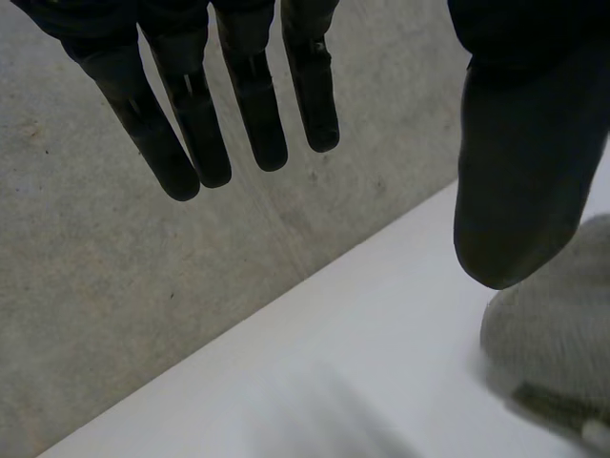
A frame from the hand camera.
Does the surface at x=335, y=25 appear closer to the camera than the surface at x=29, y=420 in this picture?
No.

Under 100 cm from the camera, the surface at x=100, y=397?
Yes.

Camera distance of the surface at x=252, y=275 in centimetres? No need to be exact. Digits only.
65

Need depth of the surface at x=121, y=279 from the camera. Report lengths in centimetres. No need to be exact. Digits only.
58

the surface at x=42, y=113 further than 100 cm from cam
No.

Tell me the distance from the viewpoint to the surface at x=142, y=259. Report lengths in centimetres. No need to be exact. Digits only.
59

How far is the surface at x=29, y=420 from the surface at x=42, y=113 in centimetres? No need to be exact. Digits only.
45

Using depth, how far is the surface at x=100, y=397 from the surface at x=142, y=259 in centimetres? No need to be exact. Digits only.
22

